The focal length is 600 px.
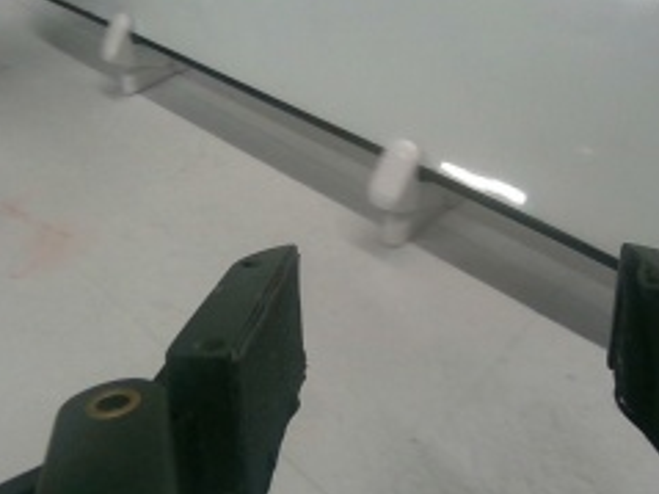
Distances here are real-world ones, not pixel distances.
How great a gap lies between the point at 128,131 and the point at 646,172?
0.717 feet

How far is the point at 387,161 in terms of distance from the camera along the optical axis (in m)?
0.189

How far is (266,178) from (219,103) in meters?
0.063

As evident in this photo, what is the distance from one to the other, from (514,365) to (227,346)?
117 millimetres

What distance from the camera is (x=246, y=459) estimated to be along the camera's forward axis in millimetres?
74

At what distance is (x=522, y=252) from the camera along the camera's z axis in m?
0.195

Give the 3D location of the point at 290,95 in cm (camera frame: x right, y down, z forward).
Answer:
(-1.3, -5.6, 22.5)

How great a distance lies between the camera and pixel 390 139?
0.195 m

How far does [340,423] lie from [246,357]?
0.098 meters

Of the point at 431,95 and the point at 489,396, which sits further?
the point at 431,95

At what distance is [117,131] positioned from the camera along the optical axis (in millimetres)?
281

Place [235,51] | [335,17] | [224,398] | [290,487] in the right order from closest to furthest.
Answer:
[224,398] → [290,487] → [335,17] → [235,51]

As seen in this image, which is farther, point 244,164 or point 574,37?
point 244,164

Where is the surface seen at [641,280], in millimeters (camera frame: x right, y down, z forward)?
(47, 5, 84)

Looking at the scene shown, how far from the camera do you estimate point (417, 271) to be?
197 millimetres

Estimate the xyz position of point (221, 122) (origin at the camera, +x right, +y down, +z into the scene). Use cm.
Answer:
(-4.6, -5.5, 27.5)

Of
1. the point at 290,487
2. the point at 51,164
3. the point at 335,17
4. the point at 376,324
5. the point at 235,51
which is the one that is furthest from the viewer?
the point at 51,164

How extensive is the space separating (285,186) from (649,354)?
0.172 m

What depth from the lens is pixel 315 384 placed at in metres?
0.174

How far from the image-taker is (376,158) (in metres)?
0.241

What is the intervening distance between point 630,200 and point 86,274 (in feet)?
0.583

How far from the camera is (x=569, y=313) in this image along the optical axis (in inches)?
6.90

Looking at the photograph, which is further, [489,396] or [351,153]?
[351,153]
